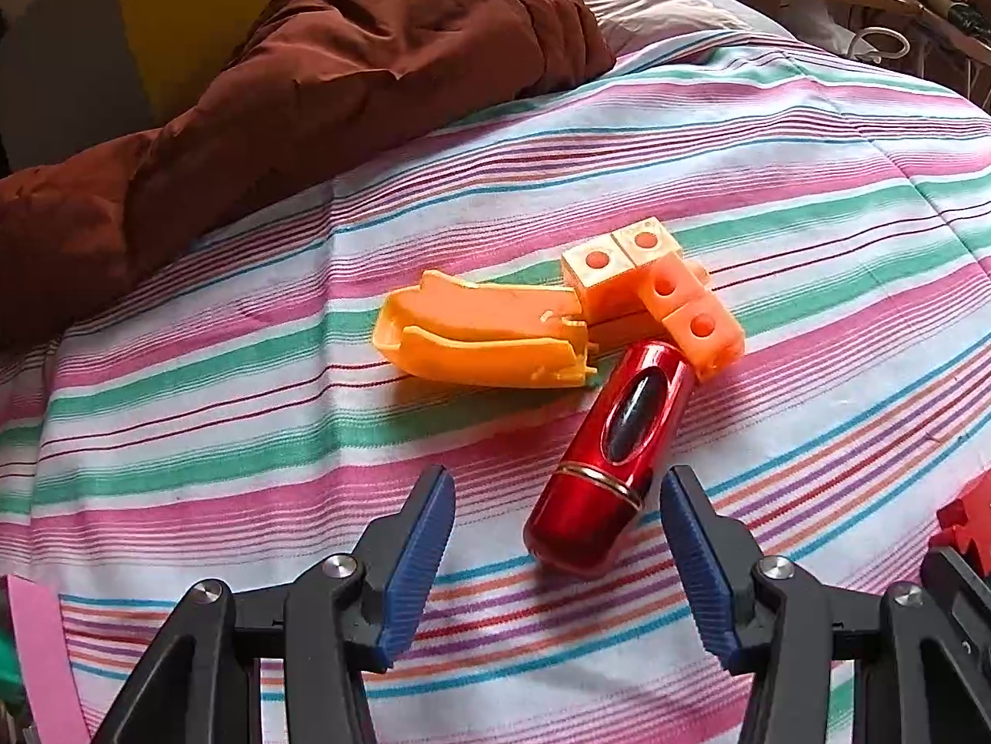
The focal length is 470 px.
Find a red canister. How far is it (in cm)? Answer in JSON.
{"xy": [595, 492], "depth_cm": 11.3}
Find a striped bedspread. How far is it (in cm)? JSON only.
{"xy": [227, 427], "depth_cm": 14.6}
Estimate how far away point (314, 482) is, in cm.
13.6
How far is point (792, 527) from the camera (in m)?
0.126
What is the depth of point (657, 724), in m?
0.096
